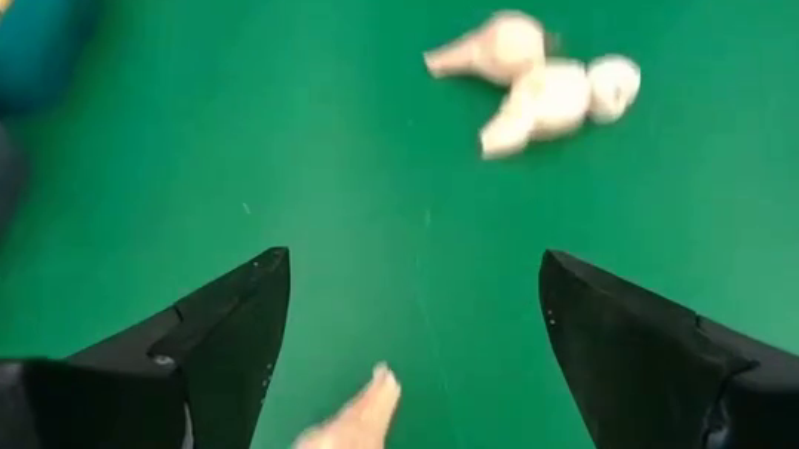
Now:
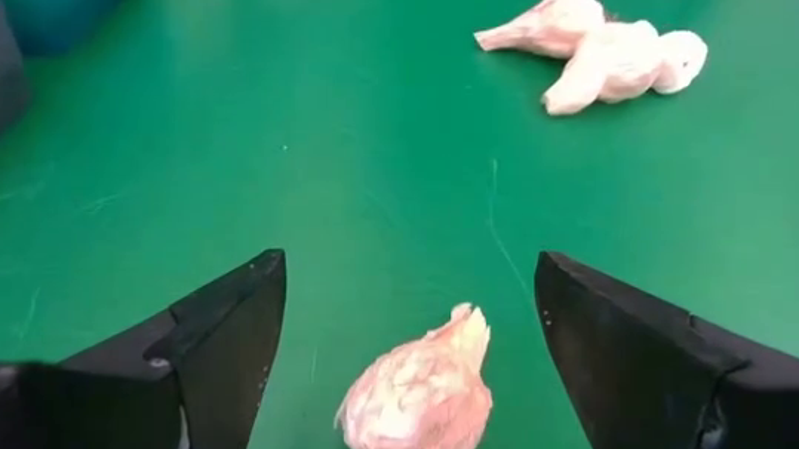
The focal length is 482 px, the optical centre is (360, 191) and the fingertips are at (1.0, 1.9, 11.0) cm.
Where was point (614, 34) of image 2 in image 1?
[546, 78]
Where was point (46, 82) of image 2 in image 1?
[38, 142]
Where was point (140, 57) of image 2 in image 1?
[116, 105]
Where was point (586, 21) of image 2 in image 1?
[524, 53]
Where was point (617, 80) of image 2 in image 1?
[546, 126]
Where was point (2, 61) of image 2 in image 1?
out of view
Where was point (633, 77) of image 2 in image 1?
[561, 123]
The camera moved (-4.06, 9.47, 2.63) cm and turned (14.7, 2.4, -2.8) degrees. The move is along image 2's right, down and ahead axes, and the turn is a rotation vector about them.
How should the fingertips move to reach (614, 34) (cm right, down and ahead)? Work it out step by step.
Same point in image 1: (546, 78)
Lens distortion: small
Without the rotation = (546, 78) rotated by (-14.7, -2.4, 2.8) degrees = (521, 213)
Disparity in y = 213 − 34 = 179 px
Pixels from centre = 213 − 191 = 22 px
Depth = (focal length × move down − pixels from centre × move ahead) ÷ disparity = (482 × 9.47 − 22 × 2.63) ÷ 179 = (4564.54 − 57.86) ÷ 179 = 4506.68 ÷ 179 = 25.2 cm
Right of the camera ≈ 13.5 cm
Down from the camera ≈ -8.3 cm
From the fingertips = (right, down, depth) − fingertips = (13.5, -8.3, 25.2) − (1.0, 1.9, 11.0) = (12.5, -10.2, 14.2) cm
Between the fingers? no
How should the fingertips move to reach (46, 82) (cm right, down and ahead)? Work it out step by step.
Same point in image 1: (38, 142)
Lens distortion: small
Without the rotation = (38, 142) rotated by (-14.7, -2.4, 2.8) degrees = (7, 250)
Disparity in y = 250 − 82 = 168 px
Pixels from centre = 250 − 191 = 59 px
Depth = (focal length × move down − pixels from centre × move ahead) ÷ disparity = (482 × 9.47 − 59 × 2.63) ÷ 168 = (4564.54 − 155.17) ÷ 168 = 4409.37 ÷ 168 = 26.2 cm
Right of the camera ≈ -17.3 cm
Down from the camera ≈ -6.0 cm
From the fingertips = (right, down, depth) − fingertips = (-17.3, -6.0, 26.2) − (1.0, 1.9, 11.0) = (-18.3, -7.9, 15.2) cm
Between the fingers? no
